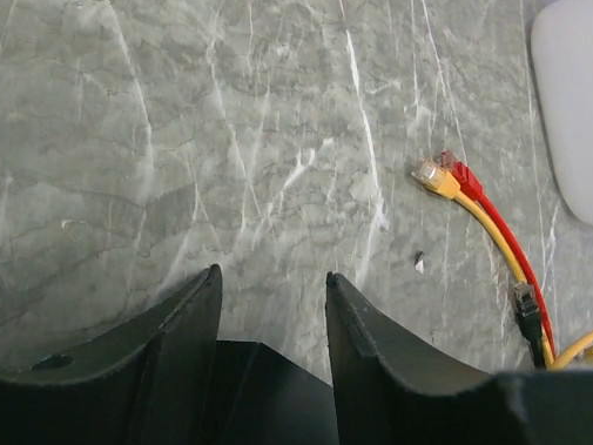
is pixel 317,200 behind pixel 14,154 depth-wise
A) Yes
B) No
A) Yes
is pixel 443,121 behind pixel 181,352 depth-wise
A) Yes
B) No
A) Yes
is pixel 300,17 behind pixel 517,82 depth-wise
A) Yes
B) No
B) No
How far is pixel 15,352 from where the picture was taken?
A) 110 mm
B) 67 mm
A) 110 mm
Find the real distance, not the image one, between pixel 300,17 and pixel 517,82.
A) 287 mm
B) 172 mm
A) 287 mm
